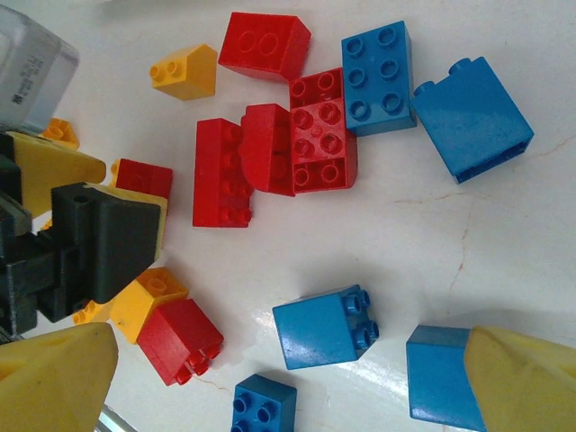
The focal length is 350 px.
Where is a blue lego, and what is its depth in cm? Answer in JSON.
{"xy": [474, 125], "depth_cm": 14.0}
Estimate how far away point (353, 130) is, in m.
0.18
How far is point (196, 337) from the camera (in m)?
0.22
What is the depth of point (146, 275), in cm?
24.6
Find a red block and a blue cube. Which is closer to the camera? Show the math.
Red block: at (265, 47), depth ≈ 20.3 cm
Blue cube: at (376, 56), depth ≈ 17.2 cm
Compare the depths: 17.2 < 20.3
Closer: blue cube
